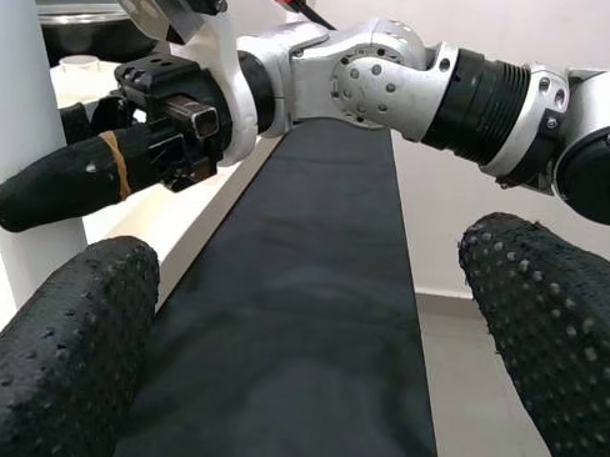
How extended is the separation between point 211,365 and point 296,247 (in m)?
0.14

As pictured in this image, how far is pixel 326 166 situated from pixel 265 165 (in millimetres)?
70

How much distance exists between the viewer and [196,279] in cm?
38.6

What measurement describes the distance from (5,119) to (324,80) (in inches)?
6.32

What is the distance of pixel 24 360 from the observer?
2.39 inches

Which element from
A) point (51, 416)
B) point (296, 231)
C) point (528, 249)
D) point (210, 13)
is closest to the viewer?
point (51, 416)

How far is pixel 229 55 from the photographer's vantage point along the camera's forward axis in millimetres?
237

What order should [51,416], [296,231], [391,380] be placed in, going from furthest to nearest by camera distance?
1. [296,231]
2. [391,380]
3. [51,416]

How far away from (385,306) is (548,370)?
0.31 m

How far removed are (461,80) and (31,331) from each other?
0.24 meters

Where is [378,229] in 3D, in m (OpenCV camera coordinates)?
(0.067, 0.001, 0.475)

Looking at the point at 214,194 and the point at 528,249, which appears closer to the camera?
the point at 528,249

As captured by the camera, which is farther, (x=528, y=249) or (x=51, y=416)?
(x=528, y=249)

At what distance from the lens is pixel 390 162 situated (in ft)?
1.96

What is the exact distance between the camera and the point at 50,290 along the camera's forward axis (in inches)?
2.89

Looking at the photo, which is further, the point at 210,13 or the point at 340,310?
the point at 340,310

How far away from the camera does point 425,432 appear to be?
0.30m

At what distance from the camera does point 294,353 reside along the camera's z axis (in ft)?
1.11

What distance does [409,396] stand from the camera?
0.32 meters

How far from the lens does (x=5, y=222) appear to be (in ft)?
0.65

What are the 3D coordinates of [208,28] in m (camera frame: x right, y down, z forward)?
(-0.044, -0.091, 0.224)

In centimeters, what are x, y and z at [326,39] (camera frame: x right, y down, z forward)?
(1.2, -10.7, 28.2)

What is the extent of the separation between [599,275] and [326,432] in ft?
0.81
